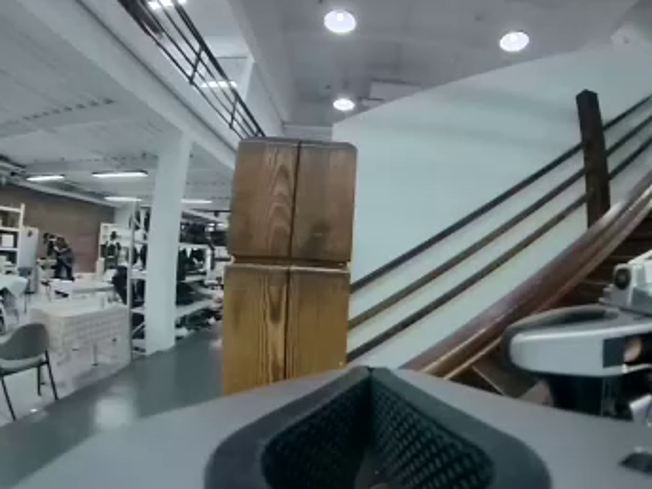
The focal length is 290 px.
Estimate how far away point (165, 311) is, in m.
2.510
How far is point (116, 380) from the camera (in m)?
1.741
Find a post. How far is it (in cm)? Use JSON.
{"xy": [294, 190], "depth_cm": 33.2}
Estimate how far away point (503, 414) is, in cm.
7.1
